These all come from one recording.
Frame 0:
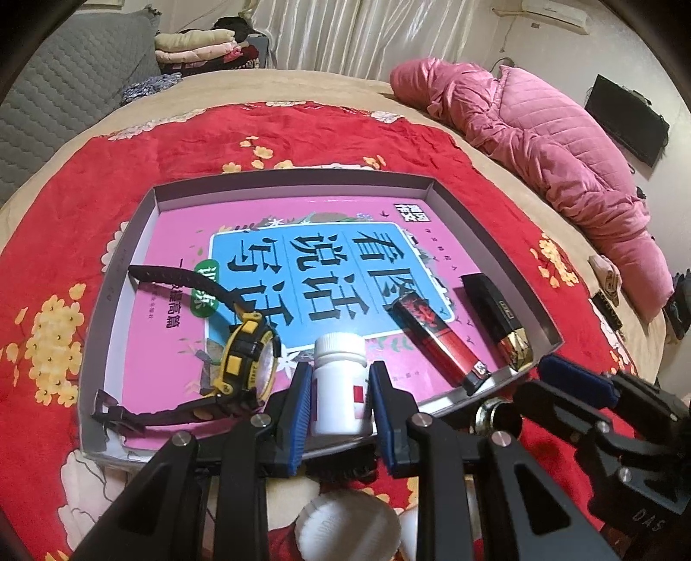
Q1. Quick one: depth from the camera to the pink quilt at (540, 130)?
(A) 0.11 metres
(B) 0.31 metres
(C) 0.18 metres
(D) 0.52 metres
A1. D

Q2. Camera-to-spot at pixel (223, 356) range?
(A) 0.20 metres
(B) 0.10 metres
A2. B

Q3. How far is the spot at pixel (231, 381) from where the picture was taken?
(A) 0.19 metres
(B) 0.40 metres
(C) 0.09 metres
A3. C

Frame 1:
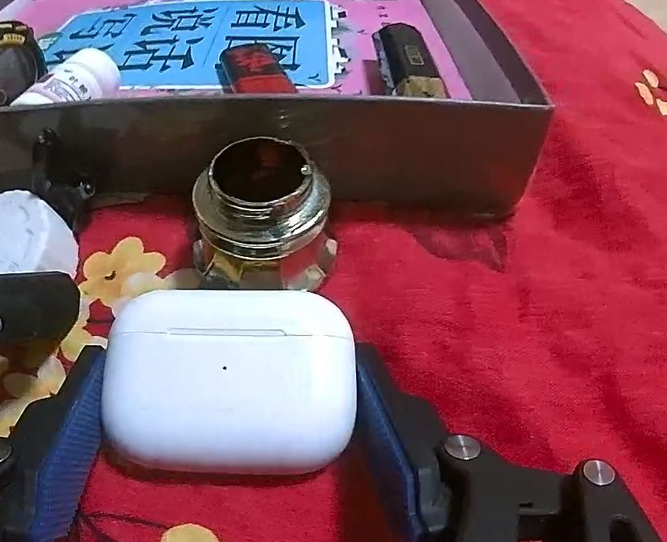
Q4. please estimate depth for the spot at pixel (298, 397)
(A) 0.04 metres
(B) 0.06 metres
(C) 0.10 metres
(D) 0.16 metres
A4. C

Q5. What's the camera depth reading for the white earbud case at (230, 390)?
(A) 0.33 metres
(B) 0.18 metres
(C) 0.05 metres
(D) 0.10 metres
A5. D

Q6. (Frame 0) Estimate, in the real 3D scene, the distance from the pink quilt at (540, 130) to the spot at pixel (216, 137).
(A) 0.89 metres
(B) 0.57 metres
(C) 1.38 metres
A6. A

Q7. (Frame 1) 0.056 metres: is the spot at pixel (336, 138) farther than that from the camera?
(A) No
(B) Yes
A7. B

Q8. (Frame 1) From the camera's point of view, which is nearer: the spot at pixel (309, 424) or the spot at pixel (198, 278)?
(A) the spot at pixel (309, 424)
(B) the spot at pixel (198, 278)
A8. A

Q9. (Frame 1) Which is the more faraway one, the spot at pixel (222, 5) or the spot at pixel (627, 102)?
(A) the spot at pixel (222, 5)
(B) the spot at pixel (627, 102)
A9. A

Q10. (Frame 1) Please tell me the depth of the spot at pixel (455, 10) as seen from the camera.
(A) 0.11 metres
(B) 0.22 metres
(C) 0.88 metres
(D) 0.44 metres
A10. B

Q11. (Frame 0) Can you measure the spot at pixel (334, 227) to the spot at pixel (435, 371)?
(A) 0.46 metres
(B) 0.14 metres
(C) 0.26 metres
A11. B

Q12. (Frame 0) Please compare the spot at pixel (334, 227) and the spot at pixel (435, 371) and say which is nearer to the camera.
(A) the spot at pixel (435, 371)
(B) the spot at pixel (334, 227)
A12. A

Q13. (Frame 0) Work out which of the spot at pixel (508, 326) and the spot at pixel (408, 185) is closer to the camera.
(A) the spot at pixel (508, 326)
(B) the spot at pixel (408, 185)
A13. A

